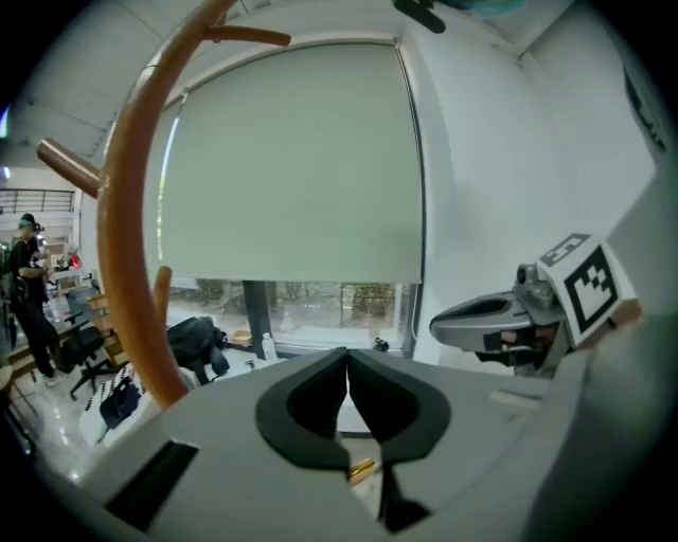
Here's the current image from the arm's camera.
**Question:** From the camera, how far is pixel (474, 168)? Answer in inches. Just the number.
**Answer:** 16.2

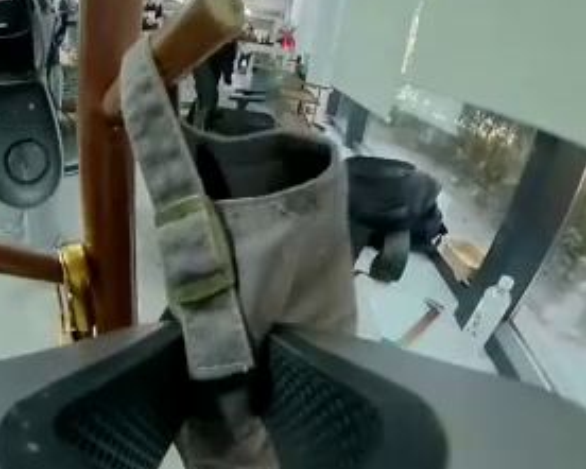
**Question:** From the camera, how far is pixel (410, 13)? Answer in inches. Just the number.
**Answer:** 54.4

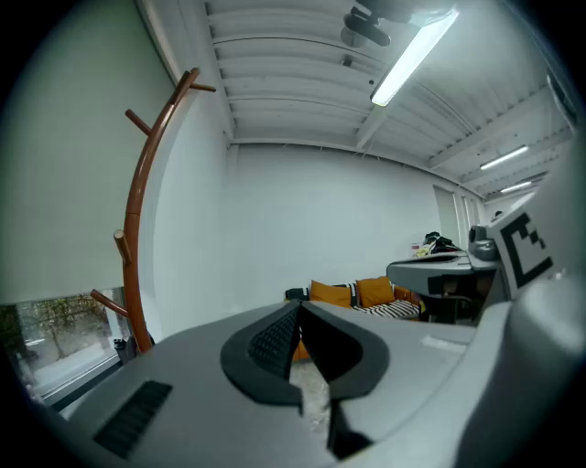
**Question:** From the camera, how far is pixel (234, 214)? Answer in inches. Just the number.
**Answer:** 68.9

